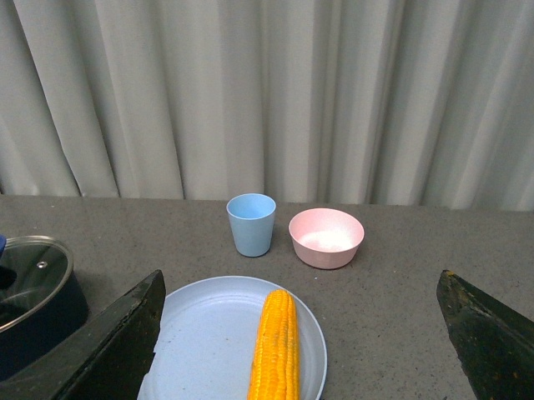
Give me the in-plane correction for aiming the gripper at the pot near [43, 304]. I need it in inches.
9.9 inches to the left, 8.0 inches down
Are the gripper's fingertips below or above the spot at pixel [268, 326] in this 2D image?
above
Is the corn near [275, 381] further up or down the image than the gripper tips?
down
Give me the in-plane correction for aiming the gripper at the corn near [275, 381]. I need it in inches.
0.0 inches to the left, 9.1 inches down
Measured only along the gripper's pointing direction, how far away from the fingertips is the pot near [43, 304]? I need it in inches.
7.0 inches
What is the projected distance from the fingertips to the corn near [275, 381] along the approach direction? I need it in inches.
4.3 inches
